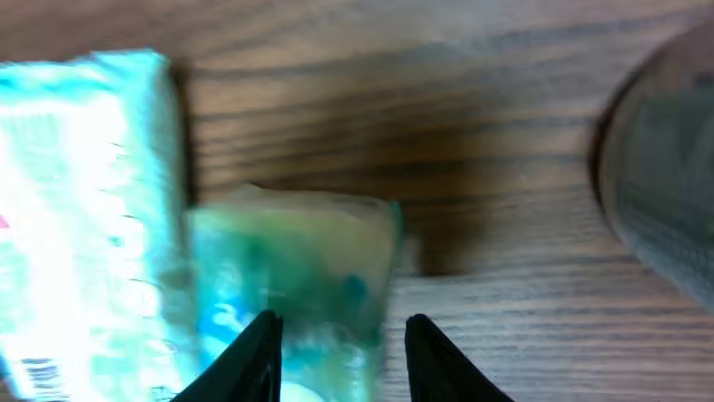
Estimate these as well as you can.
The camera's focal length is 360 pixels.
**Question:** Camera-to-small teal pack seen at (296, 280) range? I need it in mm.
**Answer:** 92mm

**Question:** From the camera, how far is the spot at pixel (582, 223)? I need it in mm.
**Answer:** 100mm

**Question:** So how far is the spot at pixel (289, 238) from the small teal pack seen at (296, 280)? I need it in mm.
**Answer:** 11mm

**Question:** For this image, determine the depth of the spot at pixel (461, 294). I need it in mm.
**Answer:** 112mm

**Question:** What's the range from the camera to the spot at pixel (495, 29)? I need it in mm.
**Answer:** 92mm

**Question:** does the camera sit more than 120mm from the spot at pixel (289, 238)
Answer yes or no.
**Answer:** no

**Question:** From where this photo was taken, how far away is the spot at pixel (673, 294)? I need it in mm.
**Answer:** 101mm

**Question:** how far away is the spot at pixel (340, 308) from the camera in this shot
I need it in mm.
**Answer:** 91mm

